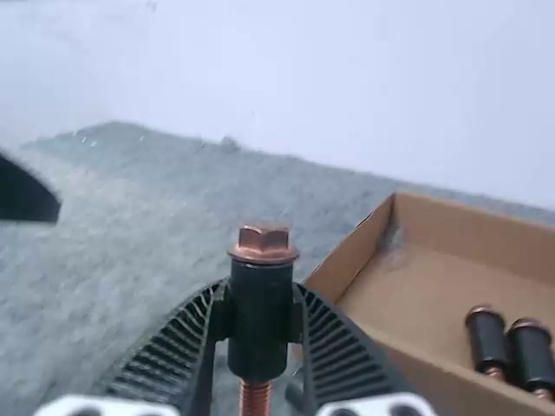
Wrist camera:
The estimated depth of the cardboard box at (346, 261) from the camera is 25.4 cm.
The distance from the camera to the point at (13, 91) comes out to 82.4 cm.
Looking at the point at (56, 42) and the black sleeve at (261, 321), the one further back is the point at (56, 42).
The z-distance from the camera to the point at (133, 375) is 8.0 cm.
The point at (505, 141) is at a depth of 38.4 cm.
